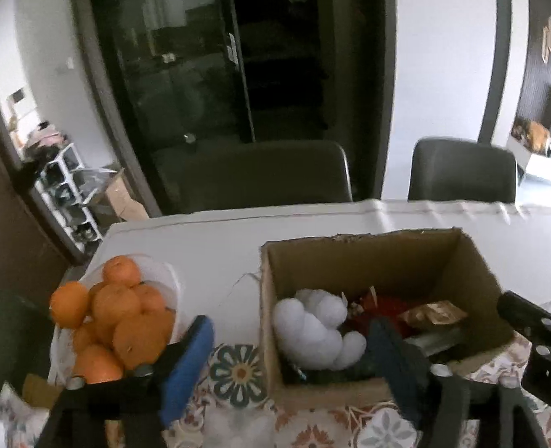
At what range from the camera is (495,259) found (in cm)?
36.6

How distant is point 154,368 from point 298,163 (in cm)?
48.1

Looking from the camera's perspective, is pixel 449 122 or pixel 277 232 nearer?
pixel 277 232

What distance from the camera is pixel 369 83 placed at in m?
1.226

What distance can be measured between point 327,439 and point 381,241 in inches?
9.58

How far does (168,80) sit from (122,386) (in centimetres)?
148.9

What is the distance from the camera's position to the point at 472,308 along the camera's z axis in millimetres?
218

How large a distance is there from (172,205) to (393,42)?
66.83 inches

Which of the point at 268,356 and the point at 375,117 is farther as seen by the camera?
the point at 375,117

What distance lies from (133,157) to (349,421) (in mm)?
1692

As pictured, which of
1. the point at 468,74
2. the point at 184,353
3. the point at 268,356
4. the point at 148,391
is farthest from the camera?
the point at 468,74

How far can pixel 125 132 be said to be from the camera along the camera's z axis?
1329 millimetres

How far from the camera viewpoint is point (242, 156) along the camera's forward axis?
520 millimetres

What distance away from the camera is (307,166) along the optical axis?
0.514 meters

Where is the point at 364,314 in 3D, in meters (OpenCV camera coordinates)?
(0.108, 0.110, 0.288)

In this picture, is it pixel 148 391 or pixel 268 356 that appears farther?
pixel 268 356

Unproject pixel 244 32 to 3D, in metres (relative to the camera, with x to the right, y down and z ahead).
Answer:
(-0.173, -0.989, 1.055)

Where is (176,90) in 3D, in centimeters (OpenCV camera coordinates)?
(-54.7, -74.0, 121.0)

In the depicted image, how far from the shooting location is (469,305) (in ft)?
0.739

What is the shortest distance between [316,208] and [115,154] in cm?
140.4

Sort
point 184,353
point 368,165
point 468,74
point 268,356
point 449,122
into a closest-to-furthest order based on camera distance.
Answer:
point 184,353 → point 268,356 → point 468,74 → point 449,122 → point 368,165

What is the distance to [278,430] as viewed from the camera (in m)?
0.239

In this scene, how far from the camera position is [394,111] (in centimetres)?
113.1
